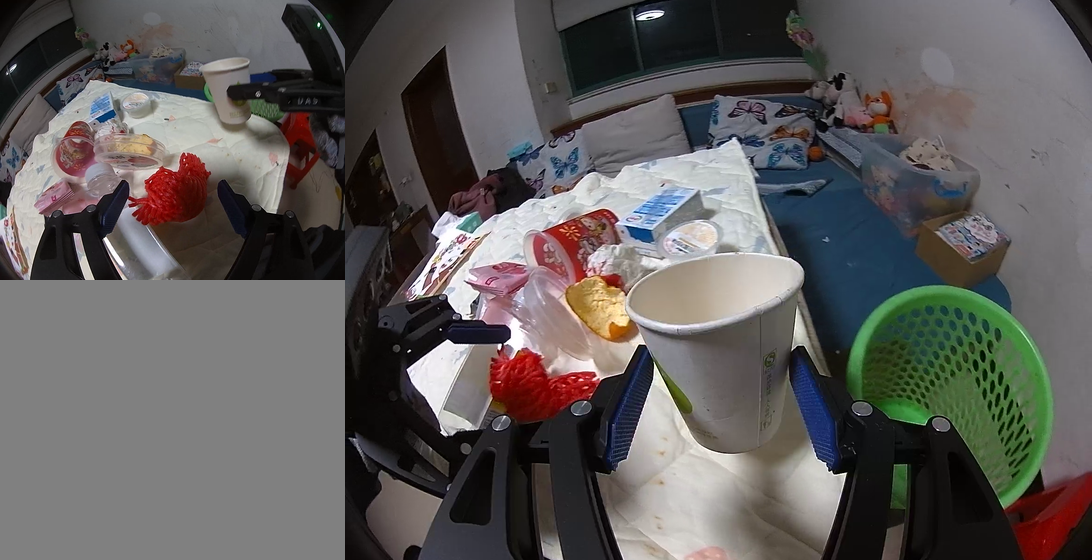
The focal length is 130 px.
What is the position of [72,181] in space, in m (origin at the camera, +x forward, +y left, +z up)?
(0.188, 0.181, -0.063)

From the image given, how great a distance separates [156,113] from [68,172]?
0.211 m

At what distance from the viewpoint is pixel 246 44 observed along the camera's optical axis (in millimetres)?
599

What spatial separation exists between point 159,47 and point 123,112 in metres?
0.905

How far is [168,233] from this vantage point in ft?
0.442

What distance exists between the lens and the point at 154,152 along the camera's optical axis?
0.149 m

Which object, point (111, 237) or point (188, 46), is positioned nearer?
point (111, 237)

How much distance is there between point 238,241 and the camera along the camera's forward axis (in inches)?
4.40

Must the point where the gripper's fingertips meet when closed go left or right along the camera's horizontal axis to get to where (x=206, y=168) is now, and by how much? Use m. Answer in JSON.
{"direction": "right", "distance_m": 0.049}

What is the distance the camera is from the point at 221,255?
0.350 ft

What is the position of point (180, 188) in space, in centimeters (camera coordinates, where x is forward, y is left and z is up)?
(11.0, -0.7, -3.5)

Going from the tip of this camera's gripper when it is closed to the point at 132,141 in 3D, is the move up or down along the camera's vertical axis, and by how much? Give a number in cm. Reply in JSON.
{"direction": "up", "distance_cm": 4.1}

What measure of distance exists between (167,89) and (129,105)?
750mm

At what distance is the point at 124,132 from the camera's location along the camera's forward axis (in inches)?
8.50

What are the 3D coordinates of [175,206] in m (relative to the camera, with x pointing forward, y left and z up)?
(0.102, -0.003, -0.049)

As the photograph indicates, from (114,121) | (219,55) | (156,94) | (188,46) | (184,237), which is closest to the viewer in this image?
(184,237)

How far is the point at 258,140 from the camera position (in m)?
0.194

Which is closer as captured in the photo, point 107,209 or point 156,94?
point 107,209

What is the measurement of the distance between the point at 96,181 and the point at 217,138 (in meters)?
0.186

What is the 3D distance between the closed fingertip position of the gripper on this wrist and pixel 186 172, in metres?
0.018

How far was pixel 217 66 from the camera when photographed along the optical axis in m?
0.163

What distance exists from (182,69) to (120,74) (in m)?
0.707

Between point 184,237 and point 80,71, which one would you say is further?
point 80,71

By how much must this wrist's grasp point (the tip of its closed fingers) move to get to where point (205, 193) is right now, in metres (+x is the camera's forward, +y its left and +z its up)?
(-0.006, -0.034, -0.012)

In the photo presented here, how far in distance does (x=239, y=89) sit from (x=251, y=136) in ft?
0.373

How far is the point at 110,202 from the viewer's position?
75 millimetres

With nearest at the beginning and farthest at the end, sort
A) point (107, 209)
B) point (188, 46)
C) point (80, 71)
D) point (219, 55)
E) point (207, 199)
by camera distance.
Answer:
point (107, 209) → point (207, 199) → point (219, 55) → point (188, 46) → point (80, 71)
